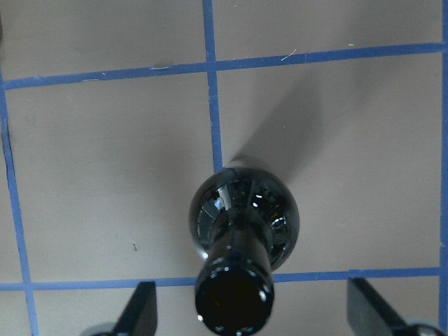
claw tip to the bottle near x=241, y=225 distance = 0.031 metres
